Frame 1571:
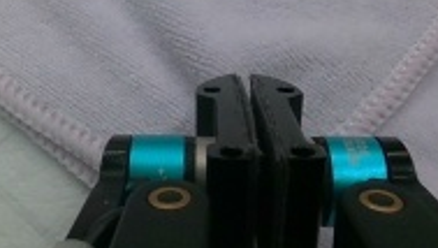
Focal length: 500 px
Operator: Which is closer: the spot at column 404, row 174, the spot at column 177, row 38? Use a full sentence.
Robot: In the depth comparison of the spot at column 404, row 174 and the spot at column 177, row 38, the closer one is the spot at column 404, row 174.
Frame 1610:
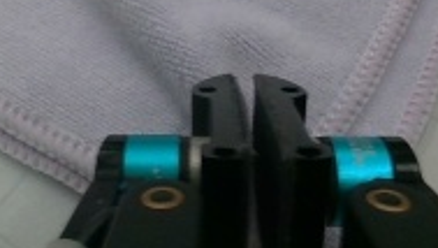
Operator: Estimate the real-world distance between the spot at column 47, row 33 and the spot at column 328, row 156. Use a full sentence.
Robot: A straight line from the spot at column 47, row 33 to the spot at column 328, row 156 would be 8.6 centimeters long.
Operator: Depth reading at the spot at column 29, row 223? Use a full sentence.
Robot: The distance from the camera to the spot at column 29, row 223 is 10.7 centimeters.
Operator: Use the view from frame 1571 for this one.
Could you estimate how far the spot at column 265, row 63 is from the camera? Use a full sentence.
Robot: The distance from the camera to the spot at column 265, row 63 is 11.4 centimeters.
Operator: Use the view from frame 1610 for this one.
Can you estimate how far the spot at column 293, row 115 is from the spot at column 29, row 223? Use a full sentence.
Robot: The spot at column 29, row 223 and the spot at column 293, row 115 sit about 6.1 centimeters from each other.
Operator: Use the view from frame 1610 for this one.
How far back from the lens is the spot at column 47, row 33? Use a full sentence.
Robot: The camera is separated from the spot at column 47, row 33 by 12.9 centimeters.
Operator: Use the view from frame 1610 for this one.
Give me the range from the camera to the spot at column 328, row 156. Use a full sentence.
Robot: The spot at column 328, row 156 is at a depth of 7.6 centimeters.
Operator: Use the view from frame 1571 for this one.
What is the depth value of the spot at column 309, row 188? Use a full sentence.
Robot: Along the camera's viewing axis, the spot at column 309, row 188 is 7.7 centimeters out.
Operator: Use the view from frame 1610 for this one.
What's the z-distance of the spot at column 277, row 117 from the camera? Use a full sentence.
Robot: Relative to the camera, the spot at column 277, row 117 sits at a depth of 8.6 centimeters.
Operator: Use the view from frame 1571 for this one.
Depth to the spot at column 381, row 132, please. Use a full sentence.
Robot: The image puts the spot at column 381, row 132 at a depth of 10.5 centimeters.
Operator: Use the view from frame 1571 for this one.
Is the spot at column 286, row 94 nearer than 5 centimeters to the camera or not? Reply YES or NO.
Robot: NO
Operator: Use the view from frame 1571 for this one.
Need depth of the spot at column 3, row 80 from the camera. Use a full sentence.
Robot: The spot at column 3, row 80 is at a depth of 12.3 centimeters.
